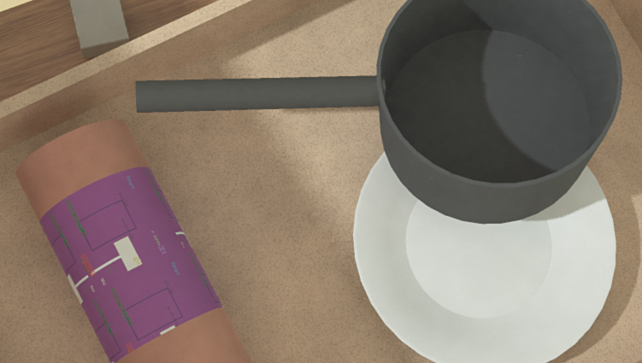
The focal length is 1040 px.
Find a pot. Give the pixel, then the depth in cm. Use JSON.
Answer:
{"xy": [463, 92], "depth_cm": 81.8}

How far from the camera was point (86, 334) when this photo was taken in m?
0.780

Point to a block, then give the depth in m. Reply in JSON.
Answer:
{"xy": [98, 20], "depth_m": 0.811}

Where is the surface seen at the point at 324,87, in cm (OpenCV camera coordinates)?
(0.2, -6.5, 71.9)

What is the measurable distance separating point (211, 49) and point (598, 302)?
36.3cm

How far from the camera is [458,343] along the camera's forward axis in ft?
2.602

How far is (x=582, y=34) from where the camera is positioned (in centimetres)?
76.6

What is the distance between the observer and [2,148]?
2.611 feet

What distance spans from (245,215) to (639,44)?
36.3 cm

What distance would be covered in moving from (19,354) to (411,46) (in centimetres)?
37.8

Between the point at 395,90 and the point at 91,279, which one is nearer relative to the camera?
the point at 91,279

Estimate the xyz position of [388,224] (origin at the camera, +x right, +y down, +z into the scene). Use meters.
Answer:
(0.053, 0.033, 0.813)

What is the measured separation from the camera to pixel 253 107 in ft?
2.354

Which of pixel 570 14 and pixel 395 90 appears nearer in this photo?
pixel 570 14

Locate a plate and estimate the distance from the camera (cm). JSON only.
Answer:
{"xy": [484, 275], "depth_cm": 81.8}

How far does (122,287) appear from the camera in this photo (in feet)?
2.313

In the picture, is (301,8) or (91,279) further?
(301,8)

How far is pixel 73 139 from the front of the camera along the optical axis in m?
0.722

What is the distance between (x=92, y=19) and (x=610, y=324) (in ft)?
1.553

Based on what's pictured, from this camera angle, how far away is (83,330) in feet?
2.559
